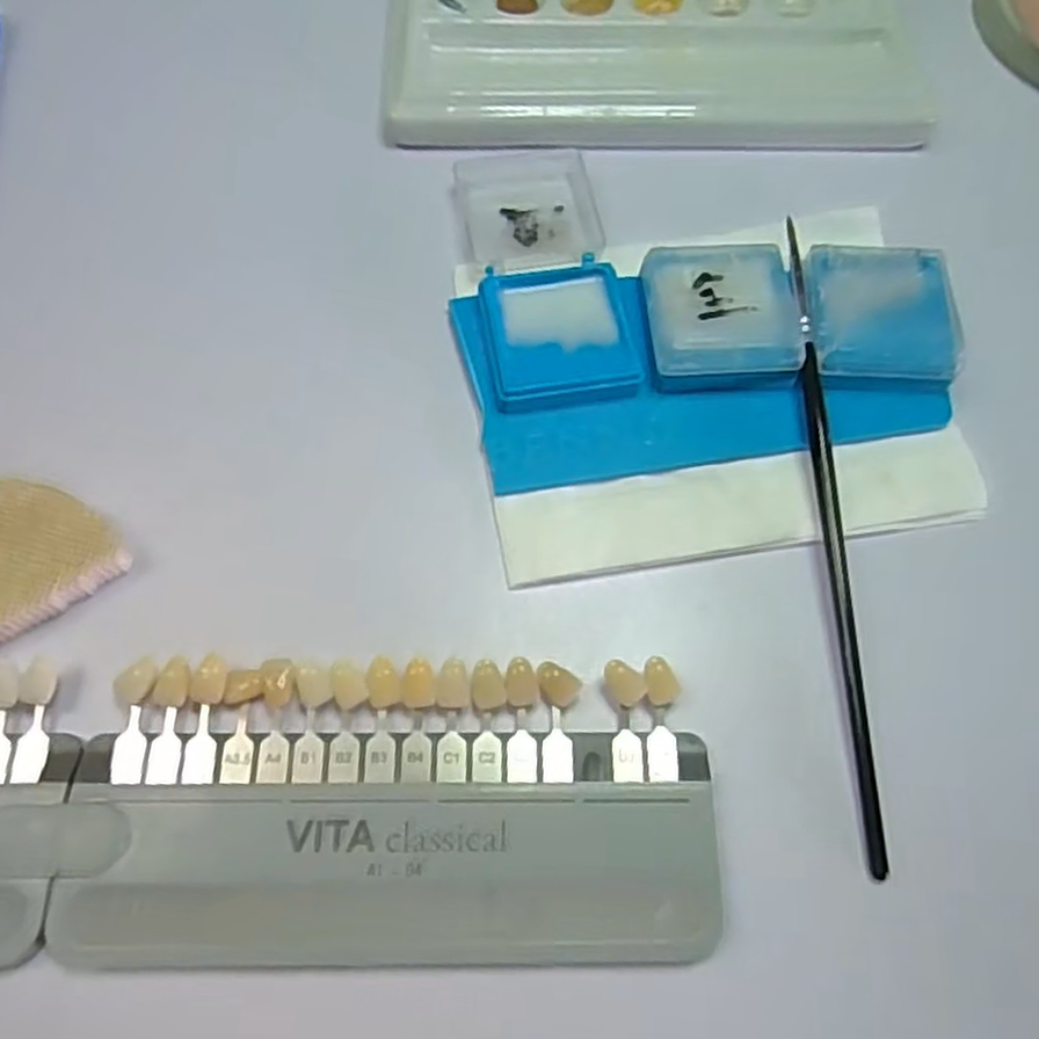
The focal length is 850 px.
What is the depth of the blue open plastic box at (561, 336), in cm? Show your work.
Edges: (485, 343), (627, 323)
True span ≈ 4.1 cm
Apparent span = √((627 − 485)² + (343 − 323)²) = 143 px
Distance = focal length × true span / apparent span = 850 × 4.1 / 143 = 24.4 cm
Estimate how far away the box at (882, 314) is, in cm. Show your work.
Edges: (807, 313), (958, 313)
True span ≈ 4.4 cm
Apparent span = 958 − 807 = 151 px
Distance = focal length × true span / apparent span = 850 × 4.4 / 151 = 24.8 cm
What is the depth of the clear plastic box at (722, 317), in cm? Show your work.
Edges: (646, 317), (800, 317)
True span ≈ 4.4 cm
Apparent span = 800 − 646 = 154 px
Distance = focal length × true span / apparent span = 850 × 4.4 / 154 = 24.3 cm
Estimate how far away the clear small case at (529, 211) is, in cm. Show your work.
Edges: (458, 208), (597, 208)
True span ≈ 4.4 cm
Apparent span = 597 − 458 = 139 px
Distance = focal length × true span / apparent span = 850 × 4.4 / 139 = 26.9 cm
